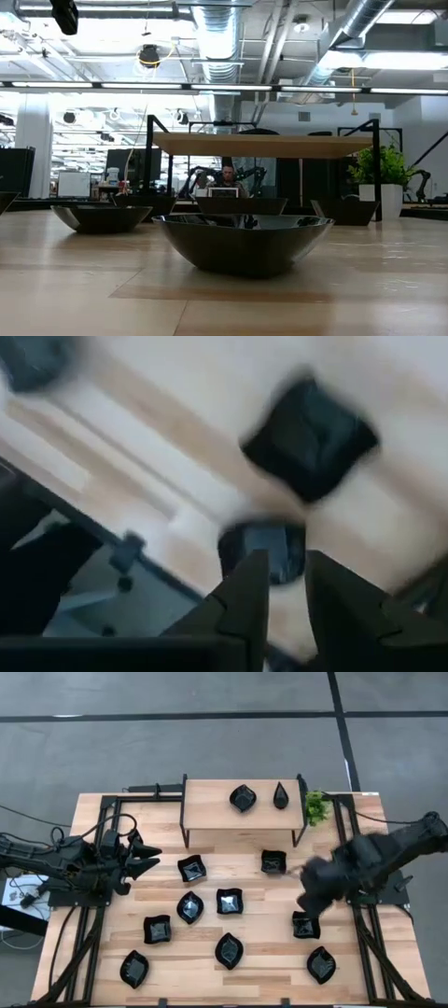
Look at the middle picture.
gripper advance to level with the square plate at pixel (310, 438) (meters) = 0.197
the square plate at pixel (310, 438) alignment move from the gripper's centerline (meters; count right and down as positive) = 0.036, -0.003
